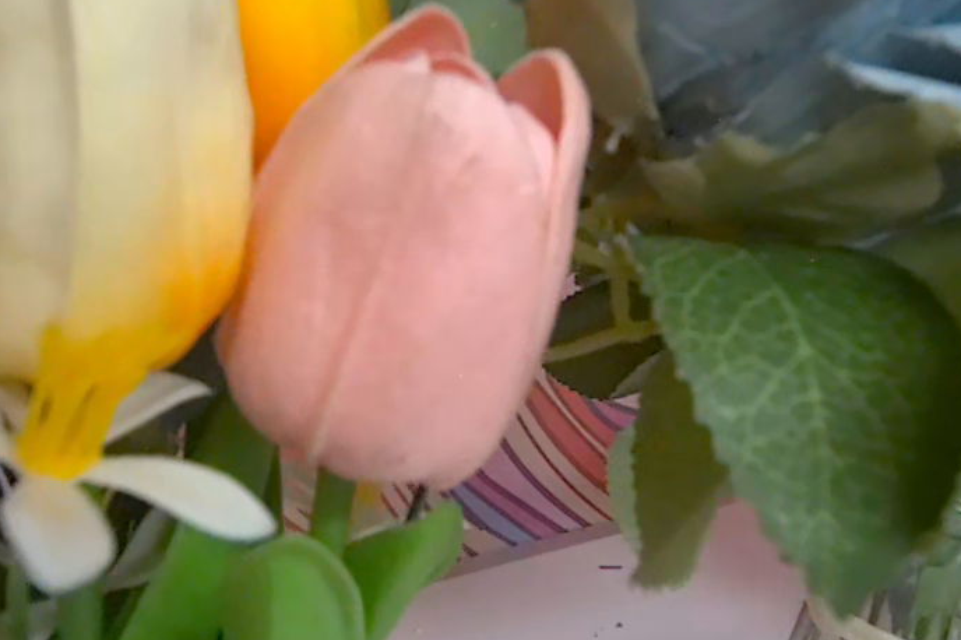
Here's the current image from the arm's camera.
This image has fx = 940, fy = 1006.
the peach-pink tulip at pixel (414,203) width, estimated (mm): 30
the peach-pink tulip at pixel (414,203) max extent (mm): 43
